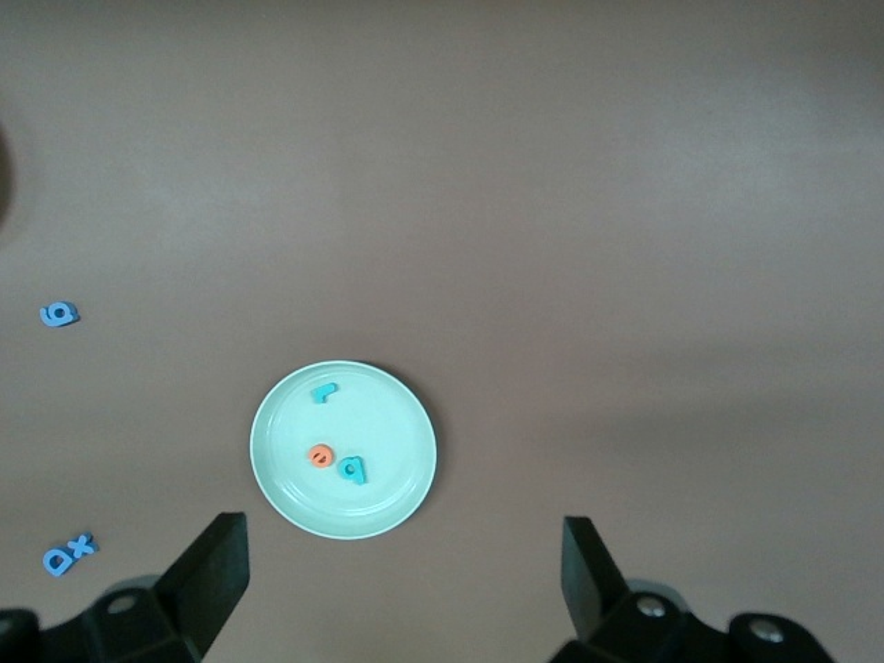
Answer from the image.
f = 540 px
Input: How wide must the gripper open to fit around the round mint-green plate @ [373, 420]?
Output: about 19.7 cm
